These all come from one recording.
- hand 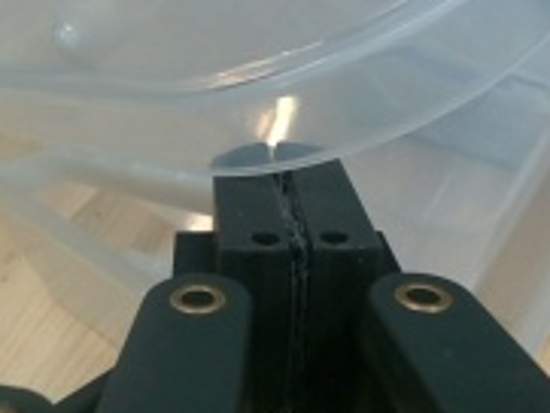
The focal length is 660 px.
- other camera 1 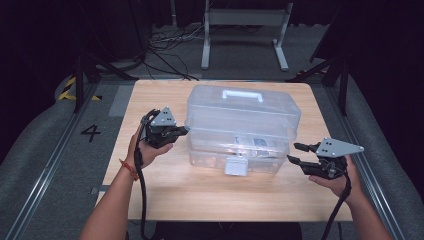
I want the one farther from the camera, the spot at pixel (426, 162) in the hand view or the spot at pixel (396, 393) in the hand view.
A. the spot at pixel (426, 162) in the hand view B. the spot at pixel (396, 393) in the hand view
A
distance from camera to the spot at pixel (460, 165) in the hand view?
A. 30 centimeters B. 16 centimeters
A
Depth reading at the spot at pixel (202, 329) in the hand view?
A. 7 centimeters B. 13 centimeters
A
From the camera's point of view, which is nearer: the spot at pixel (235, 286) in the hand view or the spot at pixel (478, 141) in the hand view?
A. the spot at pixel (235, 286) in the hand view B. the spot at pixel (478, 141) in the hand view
A
